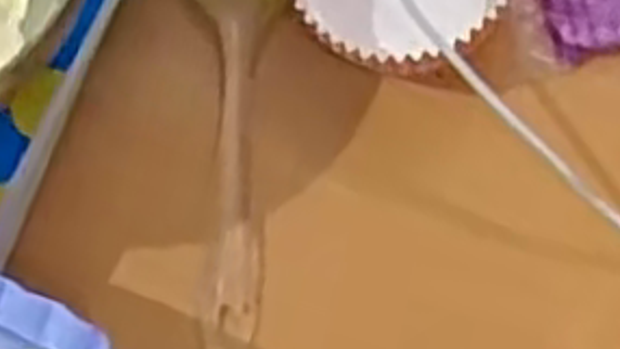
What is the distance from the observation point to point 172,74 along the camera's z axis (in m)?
0.550

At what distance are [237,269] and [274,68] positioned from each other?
82 millimetres

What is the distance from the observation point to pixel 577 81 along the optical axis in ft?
1.748

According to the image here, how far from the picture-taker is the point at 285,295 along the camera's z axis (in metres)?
0.522

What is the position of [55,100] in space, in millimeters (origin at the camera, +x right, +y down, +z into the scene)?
(-92, -27, 520)

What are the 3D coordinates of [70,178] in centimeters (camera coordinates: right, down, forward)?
(-8.9, 0.2, 53.3)

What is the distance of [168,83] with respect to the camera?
549 mm

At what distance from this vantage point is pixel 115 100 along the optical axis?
1.788 feet

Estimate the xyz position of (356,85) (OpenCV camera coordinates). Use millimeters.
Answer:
(18, -35, 543)

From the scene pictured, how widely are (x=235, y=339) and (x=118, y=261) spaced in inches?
2.07

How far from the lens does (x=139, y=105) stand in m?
0.545

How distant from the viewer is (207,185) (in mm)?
536

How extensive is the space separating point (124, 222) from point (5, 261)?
0.146 ft

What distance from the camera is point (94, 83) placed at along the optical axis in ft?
1.793

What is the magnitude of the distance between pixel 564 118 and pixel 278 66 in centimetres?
11.3

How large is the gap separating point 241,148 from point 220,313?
0.215ft

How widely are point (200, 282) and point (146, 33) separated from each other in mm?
103

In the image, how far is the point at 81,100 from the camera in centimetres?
54.2
